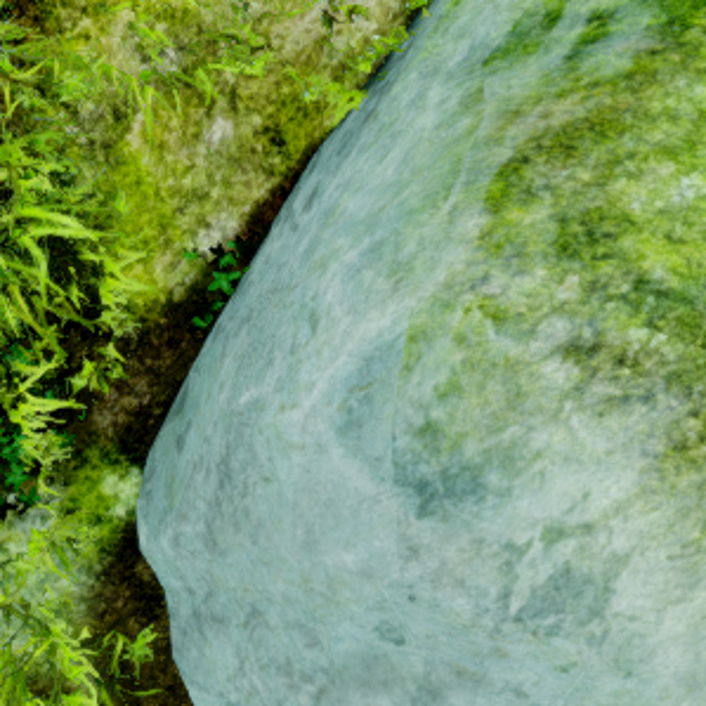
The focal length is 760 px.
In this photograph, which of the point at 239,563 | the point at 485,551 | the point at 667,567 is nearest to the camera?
the point at 667,567

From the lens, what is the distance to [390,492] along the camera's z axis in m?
1.99

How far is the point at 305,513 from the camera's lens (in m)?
2.22

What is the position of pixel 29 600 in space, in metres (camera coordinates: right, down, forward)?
(-1.25, 0.97, 3.31)

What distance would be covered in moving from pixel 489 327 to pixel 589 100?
74cm

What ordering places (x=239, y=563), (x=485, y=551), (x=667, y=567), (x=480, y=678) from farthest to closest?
(x=239, y=563)
(x=480, y=678)
(x=485, y=551)
(x=667, y=567)

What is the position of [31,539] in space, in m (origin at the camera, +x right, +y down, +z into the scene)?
(-1.22, 0.71, 3.24)

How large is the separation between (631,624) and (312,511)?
0.90 meters

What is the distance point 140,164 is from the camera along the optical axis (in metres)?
3.00

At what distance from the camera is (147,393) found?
130 inches

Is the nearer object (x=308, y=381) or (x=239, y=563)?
(x=308, y=381)

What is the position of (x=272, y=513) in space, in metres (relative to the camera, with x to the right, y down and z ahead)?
(-0.22, 0.47, 2.35)

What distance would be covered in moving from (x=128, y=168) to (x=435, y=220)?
4.89 ft

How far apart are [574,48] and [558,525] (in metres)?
1.43

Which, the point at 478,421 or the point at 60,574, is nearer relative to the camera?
the point at 478,421

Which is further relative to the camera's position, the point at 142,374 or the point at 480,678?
the point at 142,374

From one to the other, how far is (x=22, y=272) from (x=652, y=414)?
224 centimetres

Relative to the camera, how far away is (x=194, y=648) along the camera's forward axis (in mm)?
3225

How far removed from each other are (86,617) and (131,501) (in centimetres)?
49

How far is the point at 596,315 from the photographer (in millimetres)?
1791

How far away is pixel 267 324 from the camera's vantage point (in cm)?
251

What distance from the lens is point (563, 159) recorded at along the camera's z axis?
76.6 inches

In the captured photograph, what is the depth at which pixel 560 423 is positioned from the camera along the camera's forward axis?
1792 mm
